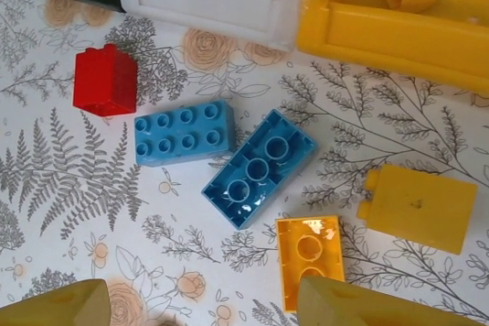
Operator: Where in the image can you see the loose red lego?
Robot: (105, 81)
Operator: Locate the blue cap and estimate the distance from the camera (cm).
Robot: I can't answer that: there isn't a blue cap in the photo.
